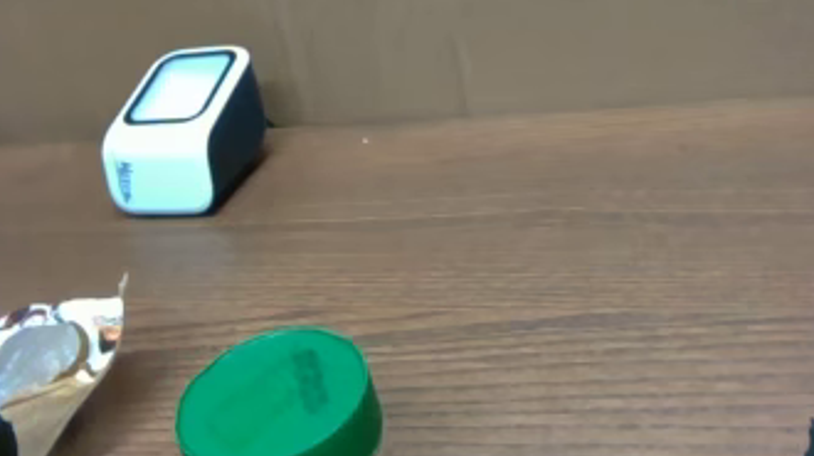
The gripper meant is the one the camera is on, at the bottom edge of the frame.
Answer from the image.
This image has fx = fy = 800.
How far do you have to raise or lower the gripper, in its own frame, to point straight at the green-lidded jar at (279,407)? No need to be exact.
Down 110 mm
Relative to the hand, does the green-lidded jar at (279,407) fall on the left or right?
Left
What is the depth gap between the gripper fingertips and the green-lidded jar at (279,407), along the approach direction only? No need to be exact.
128 mm
